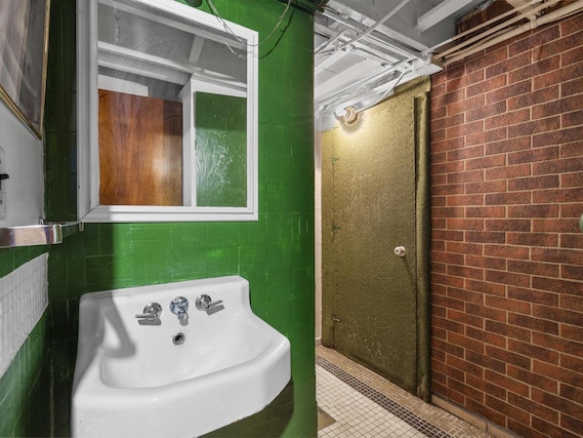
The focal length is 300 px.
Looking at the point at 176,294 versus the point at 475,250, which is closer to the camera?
the point at 176,294

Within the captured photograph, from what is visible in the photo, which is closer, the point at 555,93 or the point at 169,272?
the point at 169,272

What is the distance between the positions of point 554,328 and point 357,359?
4.79 feet

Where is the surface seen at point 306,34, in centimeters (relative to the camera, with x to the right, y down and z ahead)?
(7, -89, 146)

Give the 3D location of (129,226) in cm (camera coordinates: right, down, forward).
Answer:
(-57, 3, 107)

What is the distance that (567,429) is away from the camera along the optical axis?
56.9 inches

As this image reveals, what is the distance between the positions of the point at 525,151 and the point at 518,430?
4.96ft

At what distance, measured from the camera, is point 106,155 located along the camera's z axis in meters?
1.05

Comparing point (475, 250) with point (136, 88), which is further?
point (475, 250)

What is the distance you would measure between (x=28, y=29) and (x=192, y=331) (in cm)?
93

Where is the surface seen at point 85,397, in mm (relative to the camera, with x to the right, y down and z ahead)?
(-416, 361, 615)

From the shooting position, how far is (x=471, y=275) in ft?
6.00

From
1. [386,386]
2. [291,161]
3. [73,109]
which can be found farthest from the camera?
[386,386]

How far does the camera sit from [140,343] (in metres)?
0.98

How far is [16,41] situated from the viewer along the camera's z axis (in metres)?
0.56

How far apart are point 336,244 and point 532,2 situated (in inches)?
77.6

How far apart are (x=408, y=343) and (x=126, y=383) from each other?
6.05 feet

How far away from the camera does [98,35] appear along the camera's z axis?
3.41 feet

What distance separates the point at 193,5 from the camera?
1184mm

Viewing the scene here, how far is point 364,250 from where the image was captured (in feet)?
8.07

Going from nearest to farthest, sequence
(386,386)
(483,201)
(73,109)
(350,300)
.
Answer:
(73,109), (483,201), (386,386), (350,300)

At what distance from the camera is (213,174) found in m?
1.26

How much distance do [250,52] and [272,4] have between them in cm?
26
